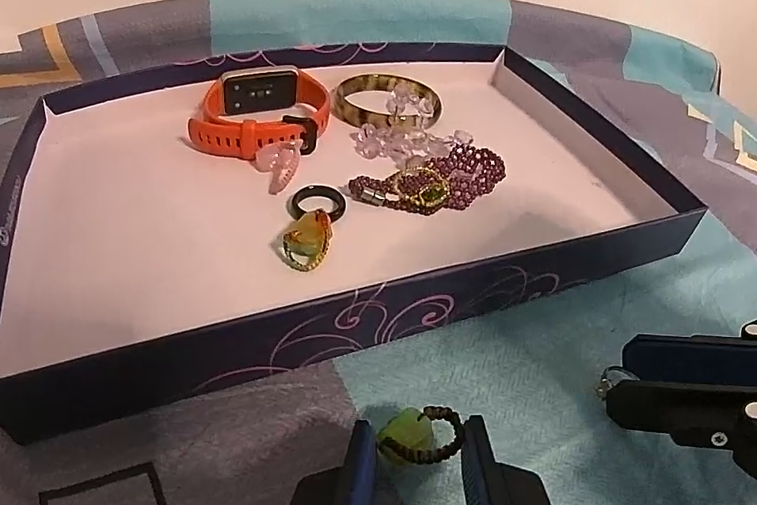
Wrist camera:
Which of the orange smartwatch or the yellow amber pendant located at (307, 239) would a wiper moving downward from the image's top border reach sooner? the orange smartwatch
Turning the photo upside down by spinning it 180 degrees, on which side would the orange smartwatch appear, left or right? right
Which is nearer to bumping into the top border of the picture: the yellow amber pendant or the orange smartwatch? the orange smartwatch
